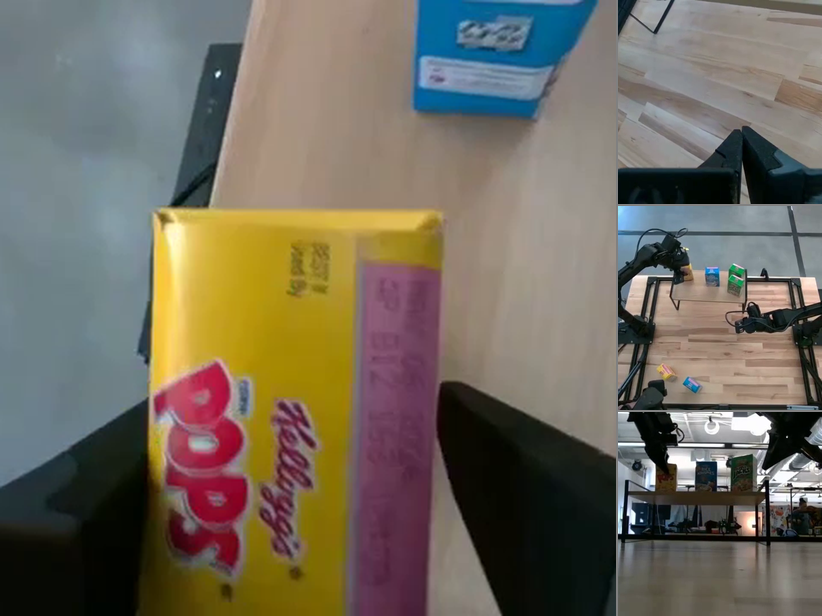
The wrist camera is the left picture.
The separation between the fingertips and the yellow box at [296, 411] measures 43 millimetres.
